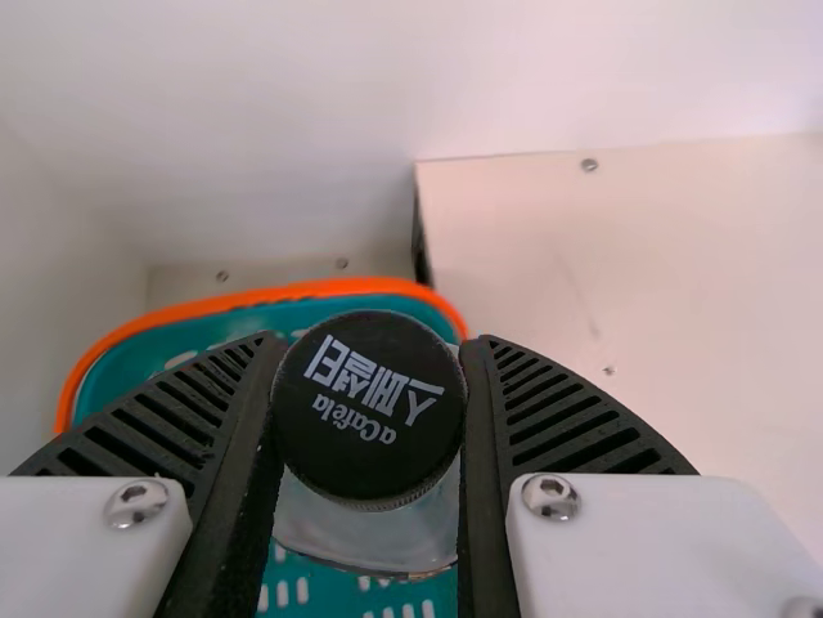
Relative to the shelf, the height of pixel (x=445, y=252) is 0 millimetres.
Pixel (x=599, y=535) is 323 millimetres above the shelf.
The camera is 391 millimetres above the shelf.
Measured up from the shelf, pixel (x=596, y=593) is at 327 millimetres.
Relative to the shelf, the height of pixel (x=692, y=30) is 126 millimetres.
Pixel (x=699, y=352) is 0 millimetres above the shelf.
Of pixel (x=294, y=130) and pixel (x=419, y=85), pixel (x=294, y=130) is lower.
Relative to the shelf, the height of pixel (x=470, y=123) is 43 millimetres.
